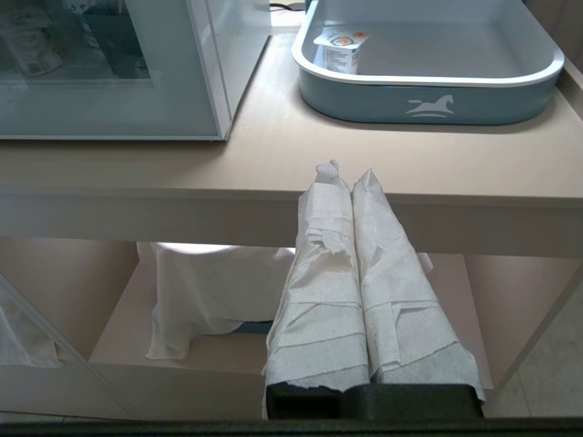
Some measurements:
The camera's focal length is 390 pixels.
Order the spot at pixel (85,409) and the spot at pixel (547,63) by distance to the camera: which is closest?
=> the spot at pixel (547,63)
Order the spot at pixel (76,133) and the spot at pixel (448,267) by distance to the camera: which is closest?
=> the spot at pixel (76,133)
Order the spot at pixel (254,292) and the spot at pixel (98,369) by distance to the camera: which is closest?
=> the spot at pixel (254,292)
